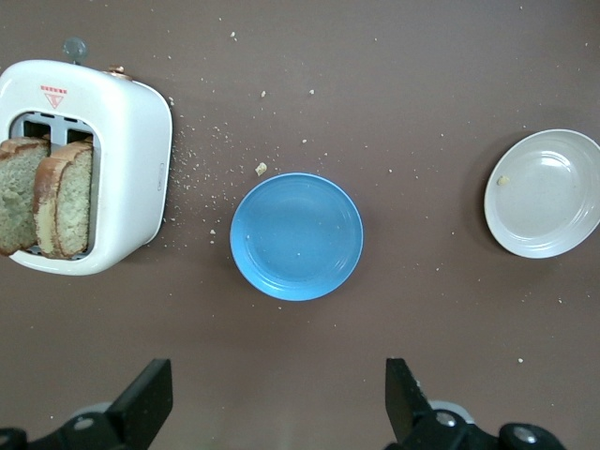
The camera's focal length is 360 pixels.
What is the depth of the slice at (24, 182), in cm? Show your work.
Real span ≈ 11.1 cm
Edge pixels: (24, 137), (24, 248)
Span in pixels = 248 - 137 = 111 px
Distance = focal length * real span / span in pixels = 360 * 11.1 / 111 = 36.0 cm
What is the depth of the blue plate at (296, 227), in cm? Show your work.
Real span ≈ 19.8 cm
Edge pixels: (231, 237), (362, 237)
Span in pixels = 362 - 231 = 131 px
Distance = focal length * real span / span in pixels = 360 * 19.8 / 131 = 54.4 cm
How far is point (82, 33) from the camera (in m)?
0.484
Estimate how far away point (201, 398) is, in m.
0.634
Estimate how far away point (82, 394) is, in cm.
62.0
